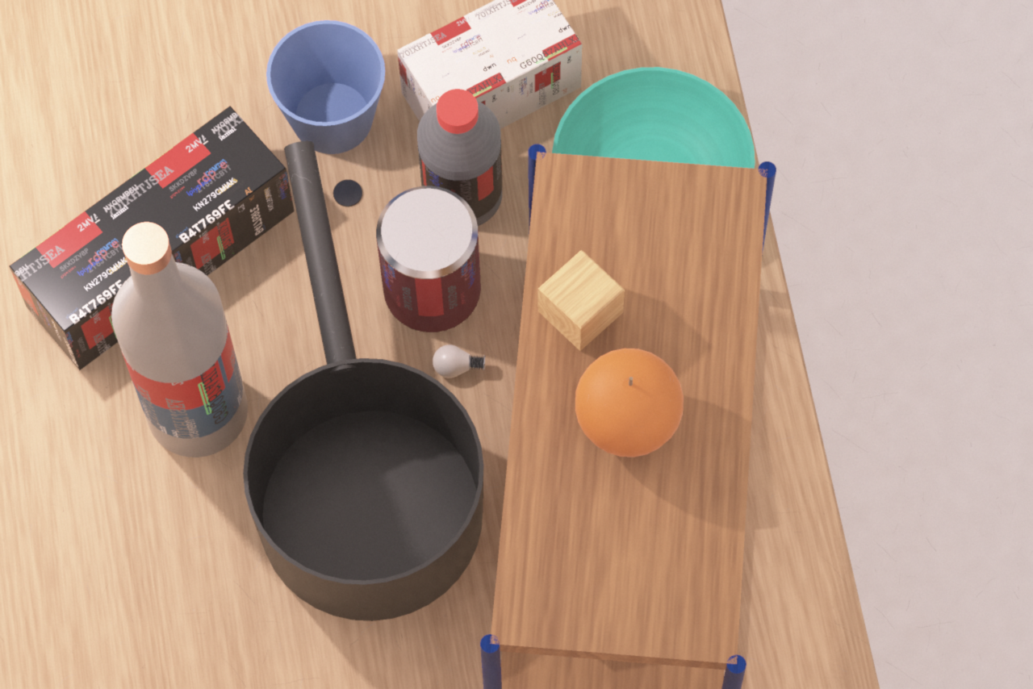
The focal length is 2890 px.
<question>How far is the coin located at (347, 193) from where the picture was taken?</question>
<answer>223 cm.</answer>
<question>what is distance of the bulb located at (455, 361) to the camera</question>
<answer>215 cm.</answer>
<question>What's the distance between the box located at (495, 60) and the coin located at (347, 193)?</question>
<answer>16 cm.</answer>
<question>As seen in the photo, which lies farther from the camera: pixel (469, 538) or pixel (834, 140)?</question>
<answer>Pixel (834, 140).</answer>
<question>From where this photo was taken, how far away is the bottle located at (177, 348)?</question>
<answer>197 cm.</answer>
